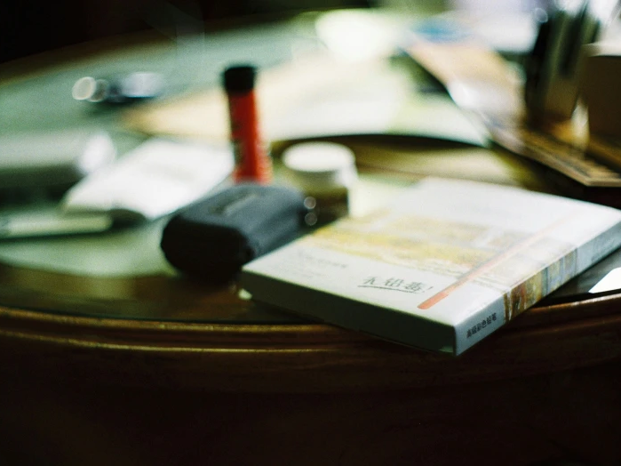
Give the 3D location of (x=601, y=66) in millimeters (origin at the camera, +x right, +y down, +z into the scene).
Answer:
(361, -207, 784)

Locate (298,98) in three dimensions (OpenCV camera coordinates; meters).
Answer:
(-0.02, -0.25, 1.17)

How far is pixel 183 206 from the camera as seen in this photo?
77 cm

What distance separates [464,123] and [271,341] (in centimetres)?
62

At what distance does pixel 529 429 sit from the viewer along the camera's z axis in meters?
0.53

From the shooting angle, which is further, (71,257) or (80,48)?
(80,48)

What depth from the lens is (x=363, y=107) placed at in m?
1.09

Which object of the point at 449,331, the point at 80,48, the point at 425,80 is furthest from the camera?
the point at 80,48

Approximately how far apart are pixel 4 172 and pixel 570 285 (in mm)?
680

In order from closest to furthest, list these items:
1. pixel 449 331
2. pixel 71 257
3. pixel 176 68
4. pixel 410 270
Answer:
pixel 449 331, pixel 410 270, pixel 71 257, pixel 176 68

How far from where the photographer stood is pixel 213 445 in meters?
0.53

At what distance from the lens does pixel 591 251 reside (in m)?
0.55

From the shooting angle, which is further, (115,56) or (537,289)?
(115,56)

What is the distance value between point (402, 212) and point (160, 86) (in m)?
0.82

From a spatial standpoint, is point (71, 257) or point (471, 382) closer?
point (471, 382)

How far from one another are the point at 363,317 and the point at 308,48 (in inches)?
47.3

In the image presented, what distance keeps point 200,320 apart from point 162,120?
2.15 feet

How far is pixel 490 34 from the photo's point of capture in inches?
56.8

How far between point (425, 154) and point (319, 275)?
0.45 metres

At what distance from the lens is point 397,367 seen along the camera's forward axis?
0.48 metres

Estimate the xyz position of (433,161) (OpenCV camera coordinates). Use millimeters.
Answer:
(171, -100, 881)

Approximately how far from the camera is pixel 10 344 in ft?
1.78

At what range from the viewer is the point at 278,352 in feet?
1.60
